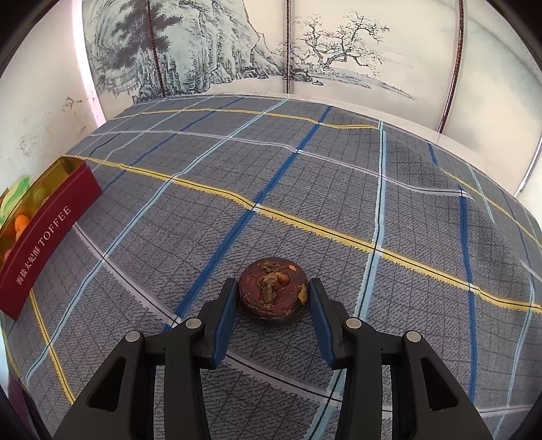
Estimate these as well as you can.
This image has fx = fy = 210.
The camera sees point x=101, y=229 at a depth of 6.5 inches.
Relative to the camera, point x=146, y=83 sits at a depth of 22.8 inches.
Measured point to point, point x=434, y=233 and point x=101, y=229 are 13.1 inches apart.
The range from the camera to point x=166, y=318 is 4.5 inches.
